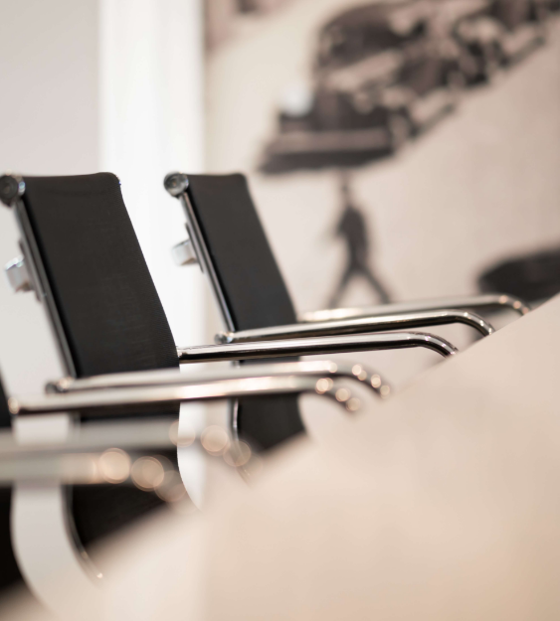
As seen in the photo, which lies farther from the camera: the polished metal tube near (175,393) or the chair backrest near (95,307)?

the chair backrest

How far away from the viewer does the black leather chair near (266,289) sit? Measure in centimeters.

214.3 centimeters

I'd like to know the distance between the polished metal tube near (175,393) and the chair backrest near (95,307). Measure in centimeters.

38.8 centimeters

